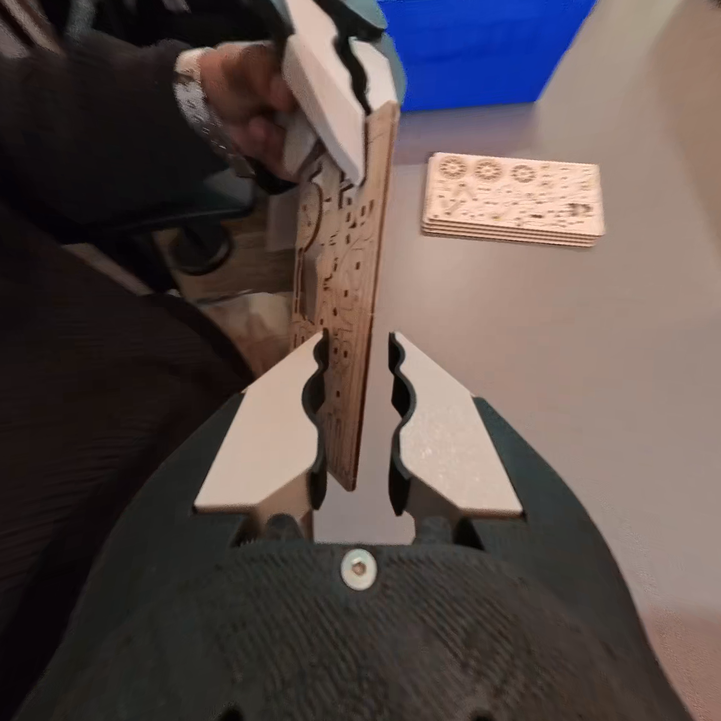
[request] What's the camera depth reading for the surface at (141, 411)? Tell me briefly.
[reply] That's 222 mm.
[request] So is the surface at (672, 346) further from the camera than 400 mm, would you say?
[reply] no
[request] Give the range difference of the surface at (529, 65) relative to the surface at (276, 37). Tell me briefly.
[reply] The surface at (529, 65) is 190 mm farther back.
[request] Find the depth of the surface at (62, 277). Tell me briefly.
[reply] The camera is 230 mm from the surface at (62, 277).
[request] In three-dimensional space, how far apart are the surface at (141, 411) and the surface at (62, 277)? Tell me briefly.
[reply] I get 120 mm.
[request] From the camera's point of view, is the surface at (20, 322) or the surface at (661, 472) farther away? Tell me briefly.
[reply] The surface at (661, 472), I'd say.
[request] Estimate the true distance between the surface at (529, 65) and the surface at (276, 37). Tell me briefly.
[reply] Around 336 mm.
